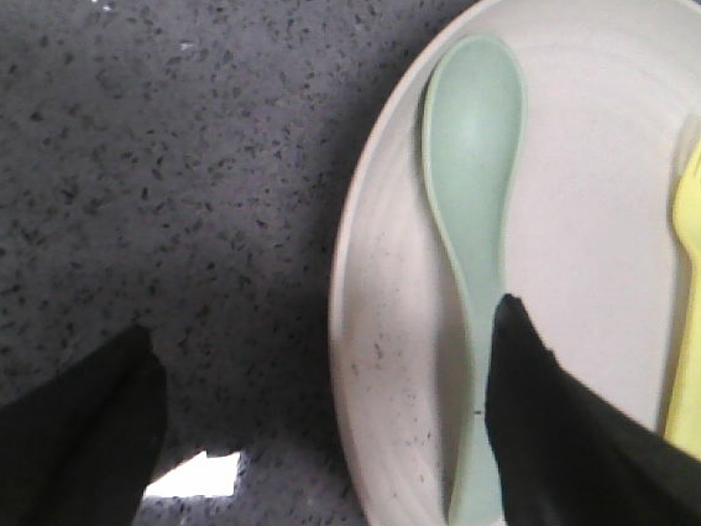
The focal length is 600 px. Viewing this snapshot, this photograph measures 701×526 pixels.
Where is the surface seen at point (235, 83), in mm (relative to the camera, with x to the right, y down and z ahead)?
(-34, -54, 180)

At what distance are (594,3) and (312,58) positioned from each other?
0.102 m

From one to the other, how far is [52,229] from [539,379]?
12.5 cm

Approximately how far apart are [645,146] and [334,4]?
13.7cm

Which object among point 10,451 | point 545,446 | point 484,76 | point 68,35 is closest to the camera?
point 10,451

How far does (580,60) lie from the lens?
22.9 cm

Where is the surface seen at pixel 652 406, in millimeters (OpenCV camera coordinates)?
(116, 55, 239)

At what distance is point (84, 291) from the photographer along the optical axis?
6.25 inches

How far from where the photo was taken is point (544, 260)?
0.220 m

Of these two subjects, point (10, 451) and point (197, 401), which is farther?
point (197, 401)

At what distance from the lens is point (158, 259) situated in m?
0.167

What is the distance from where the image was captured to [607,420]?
3.28 inches

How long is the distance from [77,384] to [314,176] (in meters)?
0.113

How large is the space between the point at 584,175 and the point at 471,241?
0.069 meters

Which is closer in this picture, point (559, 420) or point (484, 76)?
point (559, 420)

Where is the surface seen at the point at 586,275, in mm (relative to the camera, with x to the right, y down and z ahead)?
(88, 4, 228)

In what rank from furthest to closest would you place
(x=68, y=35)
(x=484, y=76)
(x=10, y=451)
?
(x=484, y=76) > (x=68, y=35) > (x=10, y=451)

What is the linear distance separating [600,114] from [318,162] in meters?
0.118

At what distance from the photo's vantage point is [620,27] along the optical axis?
0.730 feet

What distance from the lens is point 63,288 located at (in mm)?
157

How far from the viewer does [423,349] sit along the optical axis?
0.198m

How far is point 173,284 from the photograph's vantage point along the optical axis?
16.8cm

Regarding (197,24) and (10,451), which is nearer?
(10,451)
